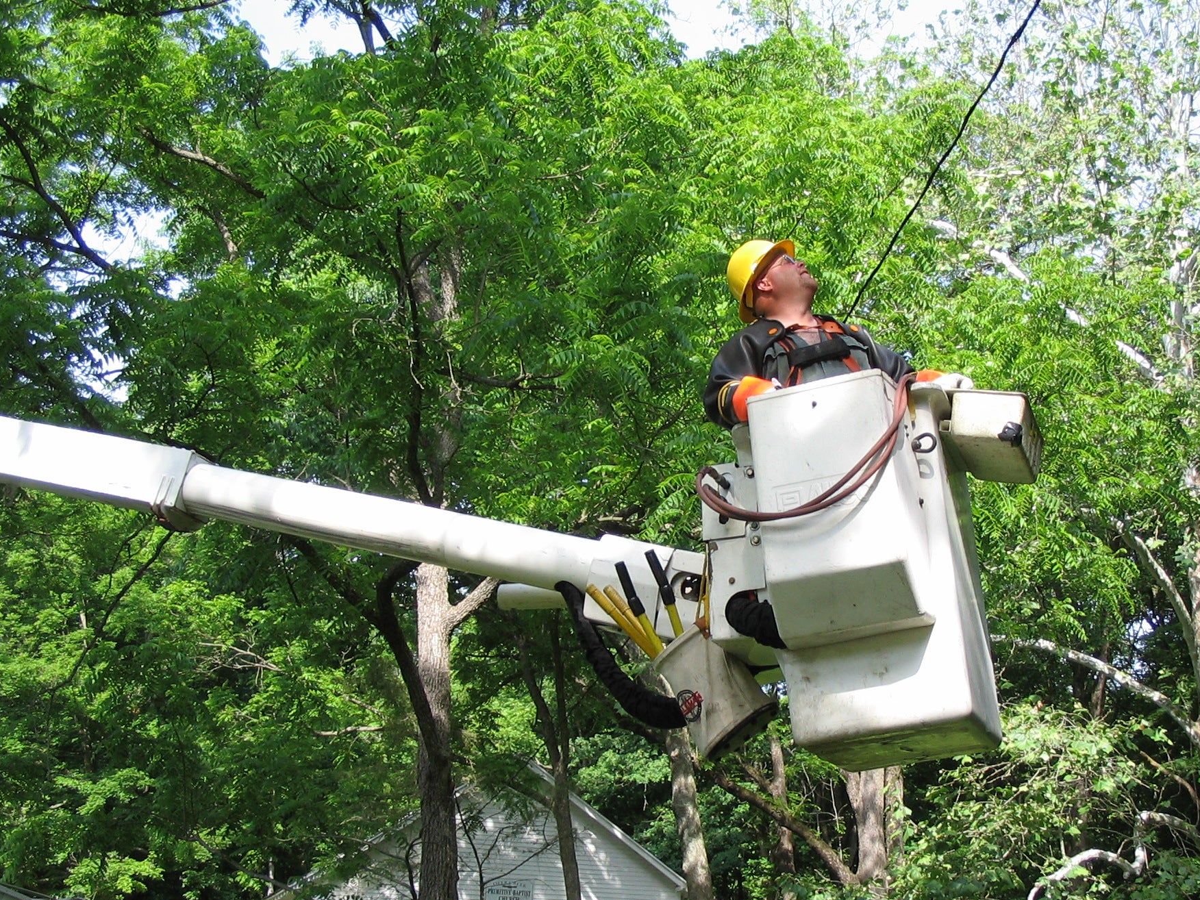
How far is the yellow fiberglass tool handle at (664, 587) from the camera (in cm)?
439.1
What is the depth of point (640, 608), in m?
4.473
